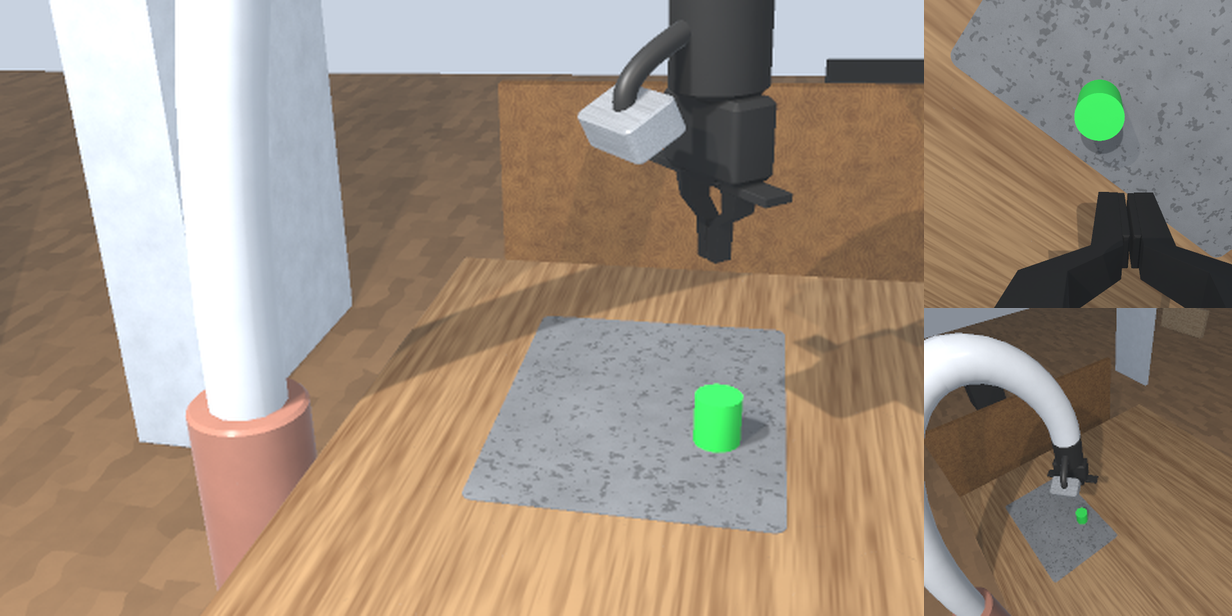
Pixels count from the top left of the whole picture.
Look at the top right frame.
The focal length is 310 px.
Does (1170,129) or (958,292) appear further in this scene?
(958,292)

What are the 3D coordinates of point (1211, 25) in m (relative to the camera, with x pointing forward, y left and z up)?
(0.199, -0.087, 0.084)

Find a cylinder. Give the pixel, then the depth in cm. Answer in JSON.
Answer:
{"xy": [1099, 110], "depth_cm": 19.3}

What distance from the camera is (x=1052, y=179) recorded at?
0.854 feet

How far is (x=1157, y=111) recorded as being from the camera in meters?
0.227

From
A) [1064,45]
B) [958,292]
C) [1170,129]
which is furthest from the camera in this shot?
[958,292]

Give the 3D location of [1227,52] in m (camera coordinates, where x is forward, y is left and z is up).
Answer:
(0.206, -0.101, 0.069)

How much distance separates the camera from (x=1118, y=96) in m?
0.205

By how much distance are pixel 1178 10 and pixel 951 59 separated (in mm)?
155

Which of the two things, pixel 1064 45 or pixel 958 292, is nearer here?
pixel 1064 45

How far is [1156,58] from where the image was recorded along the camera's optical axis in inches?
8.30

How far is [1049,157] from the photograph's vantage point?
25.1cm

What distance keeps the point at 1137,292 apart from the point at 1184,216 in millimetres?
102

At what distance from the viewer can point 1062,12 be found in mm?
202

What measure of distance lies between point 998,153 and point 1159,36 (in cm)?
14.9

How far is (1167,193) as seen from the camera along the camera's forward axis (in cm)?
25.8

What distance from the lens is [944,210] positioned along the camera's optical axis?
0.281 meters
